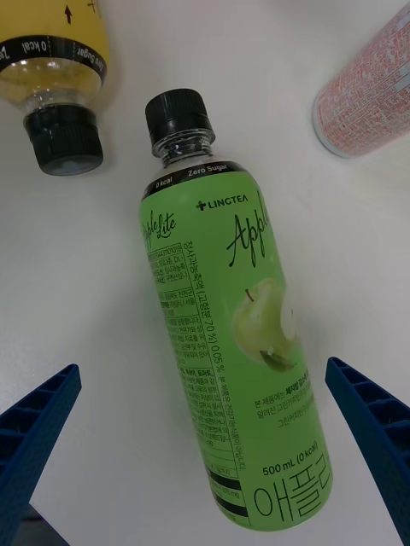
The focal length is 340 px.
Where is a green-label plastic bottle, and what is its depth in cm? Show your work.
Location: (213, 252)
Endpoints: (171, 91), (282, 528)
Size in pixels = √((282 - 171)² + (528 - 91)²) = 451 px
Actual size ≈ 20.3 cm
Distance = focal length × actual size / size in pixels = 340 × 20.3 / 451 = 15.3 cm
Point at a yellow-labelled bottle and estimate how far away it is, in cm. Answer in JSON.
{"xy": [51, 63], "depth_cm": 13.8}
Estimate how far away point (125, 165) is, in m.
0.194
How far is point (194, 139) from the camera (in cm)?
15.7
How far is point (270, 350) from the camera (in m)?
0.144
